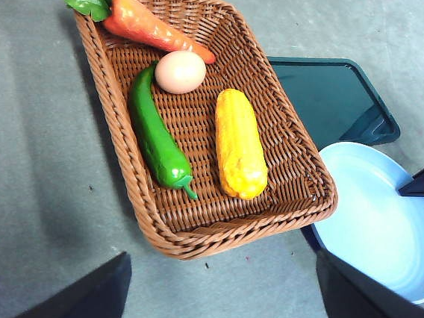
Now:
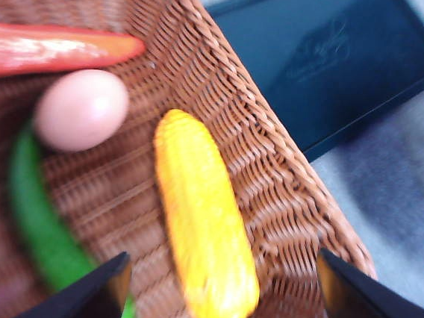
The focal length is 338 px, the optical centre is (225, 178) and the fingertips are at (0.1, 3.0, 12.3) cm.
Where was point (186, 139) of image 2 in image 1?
[238, 98]
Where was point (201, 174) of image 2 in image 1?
[244, 114]
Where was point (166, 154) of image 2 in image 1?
[224, 102]
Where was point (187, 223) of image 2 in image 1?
[233, 135]
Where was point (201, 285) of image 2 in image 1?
[236, 163]
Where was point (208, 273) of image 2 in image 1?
[241, 157]
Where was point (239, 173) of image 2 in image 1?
[263, 133]
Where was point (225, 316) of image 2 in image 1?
[247, 183]
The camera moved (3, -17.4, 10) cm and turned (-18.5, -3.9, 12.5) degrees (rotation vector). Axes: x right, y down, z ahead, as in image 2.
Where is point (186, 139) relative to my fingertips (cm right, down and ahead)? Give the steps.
Match in image 1: (238, 98)
Lens distortion: small
Without the rotation = (238, 98) rotated by (18.5, 3.9, -12.5) degrees = (231, -35)
Parallax in y = -35 - 139 = -174 px
Pixels from centre = -35 - 178 = -213 px
Depth = (focal length * move down - pixels from centre * move ahead) / parallax = (338 * (-17.4) - (-213) * 10) / (-174) = (-5881.2 - (-2130)) / (-174) = -3751.2 / (-174) = 21.6 cm
Right of the camera = (x - centre x) * depth / focal length = (186 - 225) * 21.6 / 338 = -2.5 cm
Down from the camera = (y - centre y) * depth / focal length = (139 - 178) * 21.6 / 338 = -2.5 cm
Offset = (right, down, depth) - fingertips = (-2.5, -2.5, 21.6) - (0.1, 3.0, 12.3) = (-2.6, -5.5, 9.3) cm
Between the fingers? no
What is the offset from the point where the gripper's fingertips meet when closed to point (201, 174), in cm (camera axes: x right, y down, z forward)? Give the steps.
Match in image 1: (244, 114)
Lens distortion: small
Without the rotation = (244, 114) rotated by (18.5, 3.9, -12.5) degrees = (242, -17)
Parallax in y = -17 - 174 = -191 px
Pixels from centre = -17 - 178 = -195 px
Depth = (focal length * move down - pixels from centre * move ahead) / parallax = (338 * (-17.4) - (-195) * 10) / (-191) = (-5881.2 - (-1950)) / (-191) = -3931.2 / (-191) = 20.6 cm
Right of the camera = (x - centre x) * depth / focal length = (201 - 225) * 20.6 / 338 = -1.5 cm
Down from the camera = (y - centre y) * depth / focal length = (174 - 178) * 20.6 / 338 = -0.2 cm
Offset = (right, down, depth) - fingertips = (-1.5, -0.2, 20.6) - (0.1, 3.0, 12.3) = (-1.6, -3.2, 8.3) cm
Between the fingers? no
